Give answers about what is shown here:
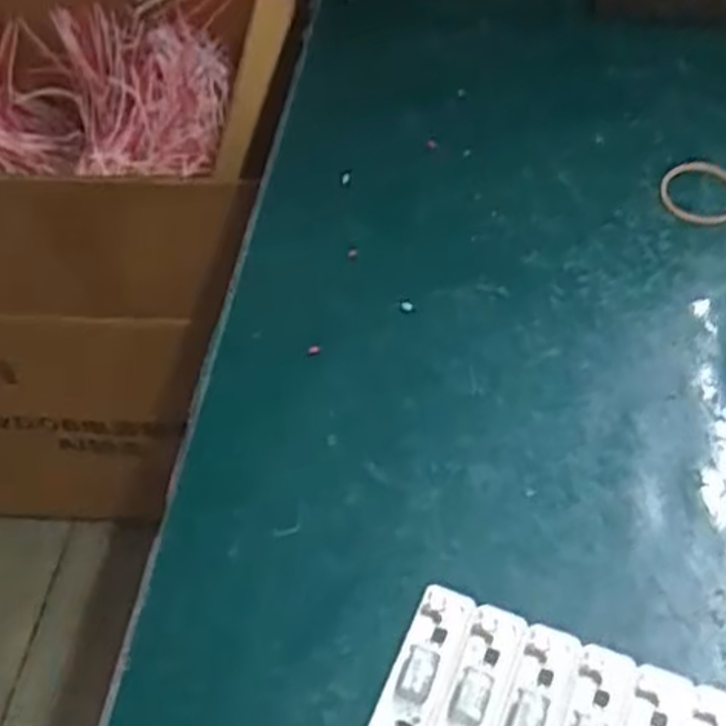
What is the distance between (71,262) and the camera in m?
0.764

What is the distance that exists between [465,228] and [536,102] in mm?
84

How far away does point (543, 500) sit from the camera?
288 mm

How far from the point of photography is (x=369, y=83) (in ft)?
1.341

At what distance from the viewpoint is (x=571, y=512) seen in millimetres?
286

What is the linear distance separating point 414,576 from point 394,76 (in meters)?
0.223

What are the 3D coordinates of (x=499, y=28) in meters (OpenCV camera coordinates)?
(0.061, -0.151, 0.442)

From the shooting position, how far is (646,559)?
274mm

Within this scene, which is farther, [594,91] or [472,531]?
[594,91]

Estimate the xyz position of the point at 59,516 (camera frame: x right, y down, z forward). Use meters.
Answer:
(-0.340, 0.172, 1.109)

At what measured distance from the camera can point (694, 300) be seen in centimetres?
33.2

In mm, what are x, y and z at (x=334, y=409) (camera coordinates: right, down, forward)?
(-9, 15, 315)

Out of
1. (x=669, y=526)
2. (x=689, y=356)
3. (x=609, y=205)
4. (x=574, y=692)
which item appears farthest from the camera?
(x=609, y=205)

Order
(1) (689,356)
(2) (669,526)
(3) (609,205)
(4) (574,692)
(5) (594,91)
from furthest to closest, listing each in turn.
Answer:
(5) (594,91), (3) (609,205), (1) (689,356), (2) (669,526), (4) (574,692)

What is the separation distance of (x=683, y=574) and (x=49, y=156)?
0.896 m

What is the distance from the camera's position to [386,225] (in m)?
0.357

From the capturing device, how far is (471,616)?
10.53 inches

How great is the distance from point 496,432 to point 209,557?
95 mm

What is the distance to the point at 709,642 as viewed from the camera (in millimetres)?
258

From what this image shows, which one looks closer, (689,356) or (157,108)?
(689,356)

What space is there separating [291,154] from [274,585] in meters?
0.189

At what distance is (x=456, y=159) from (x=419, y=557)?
16.5 cm

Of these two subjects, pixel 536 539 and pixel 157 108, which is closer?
pixel 536 539
